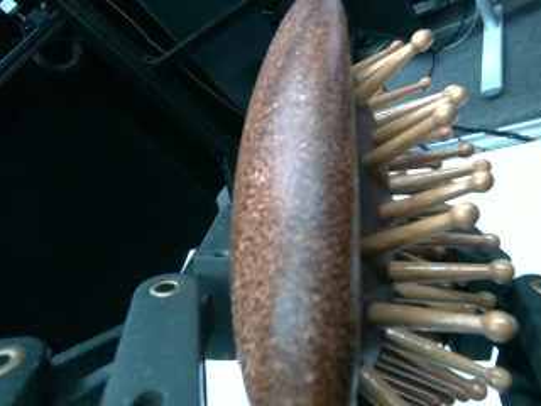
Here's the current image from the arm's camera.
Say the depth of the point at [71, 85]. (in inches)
The camera is 50.2 inches from the point at [71, 85].
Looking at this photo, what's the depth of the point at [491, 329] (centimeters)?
Around 5.8 centimeters.
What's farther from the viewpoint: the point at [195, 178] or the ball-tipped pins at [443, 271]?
My answer is the point at [195, 178].
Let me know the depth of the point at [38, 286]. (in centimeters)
Around 112.9 centimeters.
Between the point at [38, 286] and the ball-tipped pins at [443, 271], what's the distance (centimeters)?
Close to 129.6 centimeters.
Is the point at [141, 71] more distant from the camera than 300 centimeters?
no
